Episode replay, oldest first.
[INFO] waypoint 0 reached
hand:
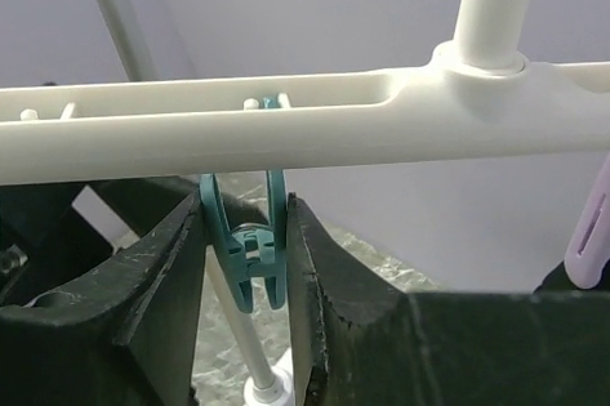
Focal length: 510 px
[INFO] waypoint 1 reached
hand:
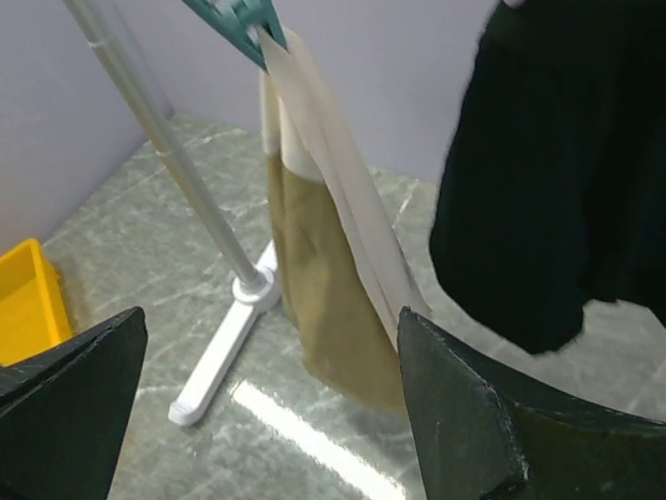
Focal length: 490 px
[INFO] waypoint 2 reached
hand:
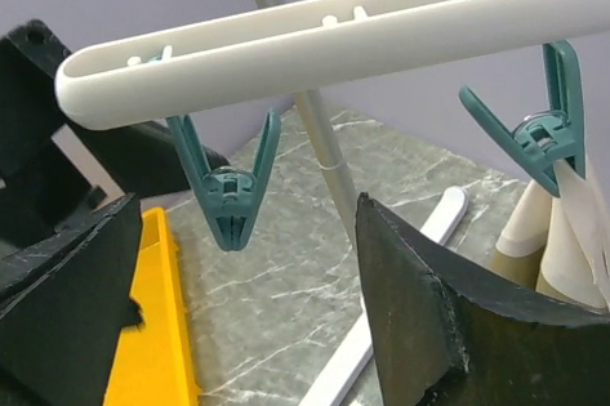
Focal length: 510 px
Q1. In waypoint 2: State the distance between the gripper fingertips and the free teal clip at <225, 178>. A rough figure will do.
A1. Approx. 22 mm.

